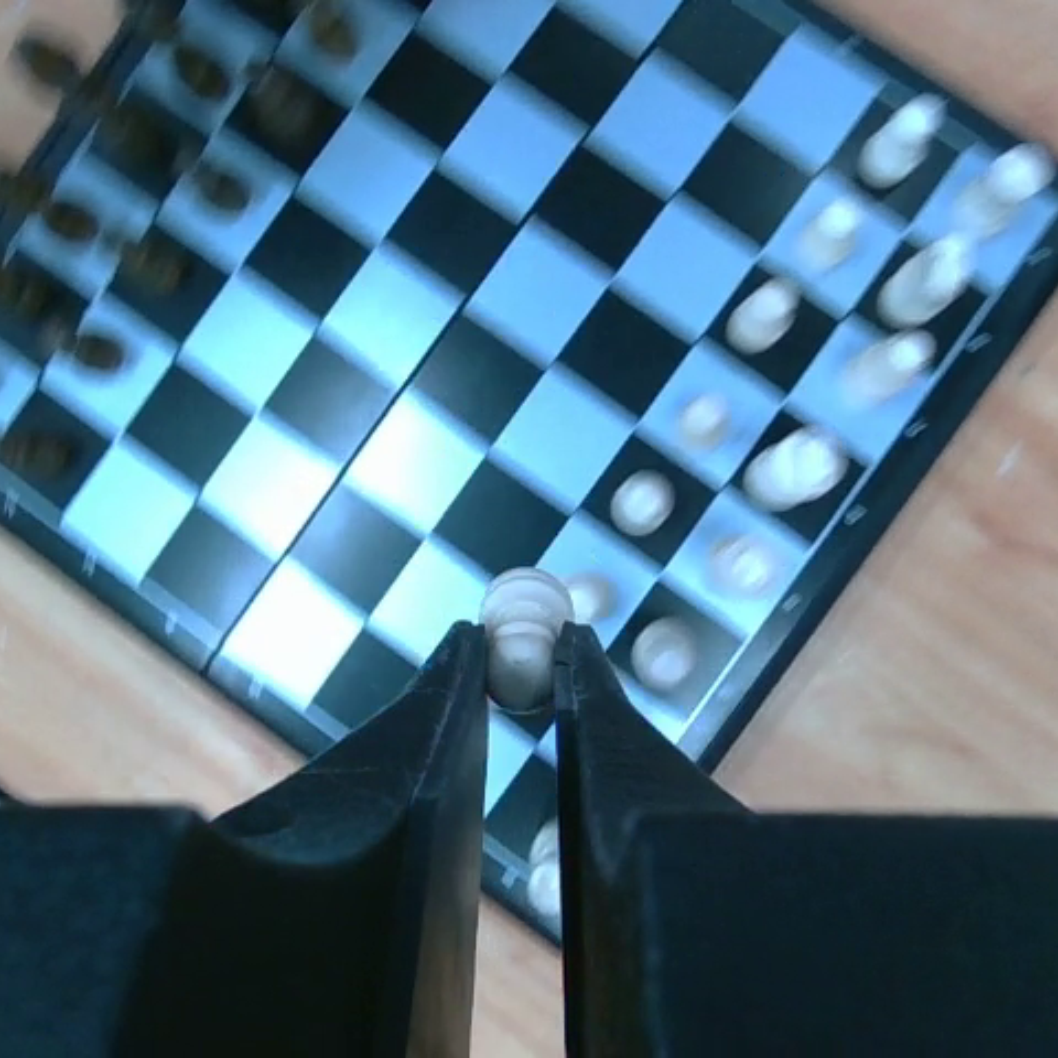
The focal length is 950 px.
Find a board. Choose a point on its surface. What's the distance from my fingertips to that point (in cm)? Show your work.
Where the fingertips would meet: at (526, 648), depth ≈ 14.9 cm
Board: at (382, 263), depth ≈ 28.7 cm
Ahead = object depth − fingertip depth = 28.7 − 14.9 = 13.8 cm
Right of the fingertips ≈ -4.9 cm
Down from the fingertips ≈ -9.8 cm
Straight-line distance = √(ahead² + right² + down²) = √(13.8² + (-4.9)² + (-9.8)²) = 17.6 cm
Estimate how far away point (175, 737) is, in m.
0.302
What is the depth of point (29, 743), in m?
0.305
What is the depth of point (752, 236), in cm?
28.2
